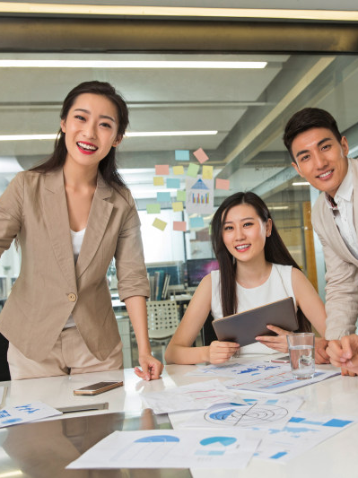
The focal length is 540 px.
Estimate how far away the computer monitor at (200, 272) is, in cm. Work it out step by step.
Edge pixels: (186, 268), (218, 268)
Physical span ~ 22.9 cm
Span in the image = 218 - 186 = 32 px
Depth = focal length * physical span / span in the image = 540 * 22.9 / 32 = 386.4 cm
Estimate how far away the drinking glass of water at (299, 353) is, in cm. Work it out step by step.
Edge pixels: (300, 332), (301, 379)
Physical span ~ 12.4 cm
Span in the image = sqrt((301 - 300)**2 + (379 - 332)**2) = 47 px
Depth = focal length * physical span / span in the image = 540 * 12.4 / 47 = 142.5 cm
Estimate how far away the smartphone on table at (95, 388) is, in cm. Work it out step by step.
Edge pixels: (74, 395), (121, 381)
Physical span ~ 13.4 cm
Span in the image = sqrt((121 - 74)**2 + (395 - 381)**2) = 49 px
Depth = focal length * physical span / span in the image = 540 * 13.4 / 49 = 147.7 cm
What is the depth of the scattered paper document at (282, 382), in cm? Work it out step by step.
Edge pixels: (231, 389), (339, 374)
Physical span ~ 28.7 cm
Span in the image = sqrt((339 - 231)**2 + (389 - 374)**2) = 109 px
Depth = focal length * physical span / span in the image = 540 * 28.7 / 109 = 142.2 cm
